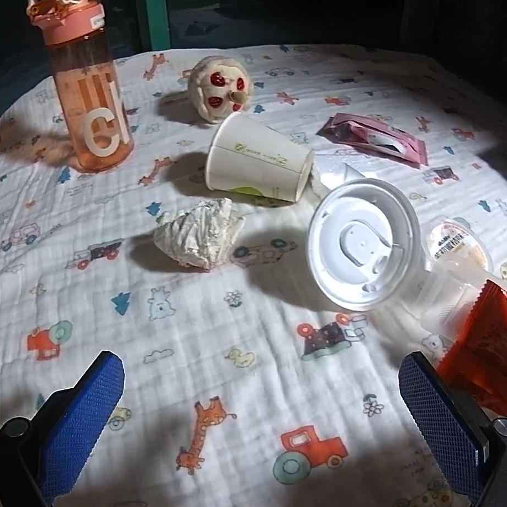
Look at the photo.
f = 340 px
Seen from the camera, is the motion right or left when the hand shifts sideways from where the paper cup is to where the white cup lid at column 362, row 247 is?
=> Right.
If the robot collected items in top-down order as shown in the photo, which of the white cup lid or the pink wrapper would be collected later?
=> The white cup lid.
Cropping steadily from the right border, which object starts losing pixels first: the paper cup or the pink wrapper?
=> The pink wrapper.
In pixel coordinates with the origin at the top-left and y increasing downward, which has the smaller y value: the paper cup or the white cup lid?
=> The paper cup.
Suppose a sound pulse were emitted from the camera. Which would it hit sooner, the pink wrapper or the white cup lid?
=> The white cup lid.
